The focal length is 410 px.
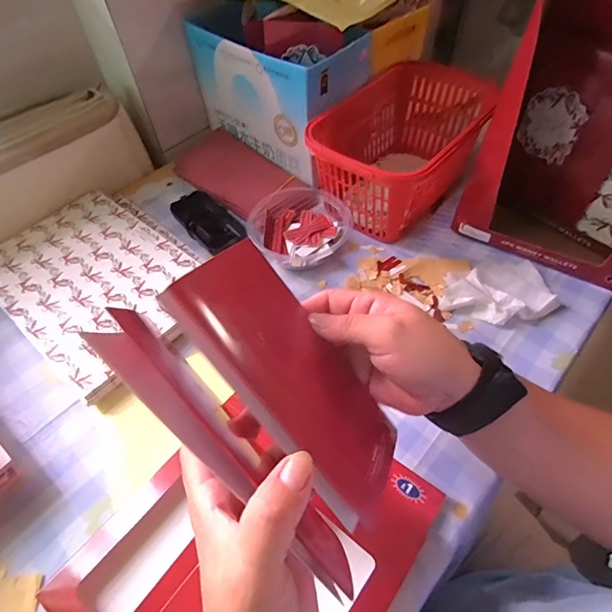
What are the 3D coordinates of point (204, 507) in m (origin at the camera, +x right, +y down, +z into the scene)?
(-0.053, 0.105, 0.212)

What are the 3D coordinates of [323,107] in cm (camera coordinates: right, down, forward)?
(2.0, -23.0, 47.4)

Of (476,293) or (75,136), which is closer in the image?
(476,293)

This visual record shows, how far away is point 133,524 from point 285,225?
1.103 feet

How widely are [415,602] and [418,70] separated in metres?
0.564

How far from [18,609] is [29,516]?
0.064 m

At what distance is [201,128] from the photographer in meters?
0.641

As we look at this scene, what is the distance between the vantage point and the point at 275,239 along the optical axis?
18.71 inches

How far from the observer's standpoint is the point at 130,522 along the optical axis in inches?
12.87

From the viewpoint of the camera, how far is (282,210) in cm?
49.4

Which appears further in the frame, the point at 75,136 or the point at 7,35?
the point at 7,35

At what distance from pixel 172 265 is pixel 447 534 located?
0.370 meters

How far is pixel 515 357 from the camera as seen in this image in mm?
398

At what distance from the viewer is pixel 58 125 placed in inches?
19.82

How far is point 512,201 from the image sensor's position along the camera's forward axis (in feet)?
1.622

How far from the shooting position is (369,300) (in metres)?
0.281

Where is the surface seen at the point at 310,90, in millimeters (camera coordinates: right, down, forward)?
(5, -236, 447)

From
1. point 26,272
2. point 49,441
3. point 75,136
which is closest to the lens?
point 49,441

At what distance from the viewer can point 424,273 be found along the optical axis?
46.1cm

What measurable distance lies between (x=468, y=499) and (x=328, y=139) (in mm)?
400

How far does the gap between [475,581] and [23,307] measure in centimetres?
55.3

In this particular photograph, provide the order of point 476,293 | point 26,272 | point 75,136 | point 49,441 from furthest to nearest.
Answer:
point 75,136, point 26,272, point 476,293, point 49,441

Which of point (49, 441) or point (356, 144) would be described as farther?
point (356, 144)
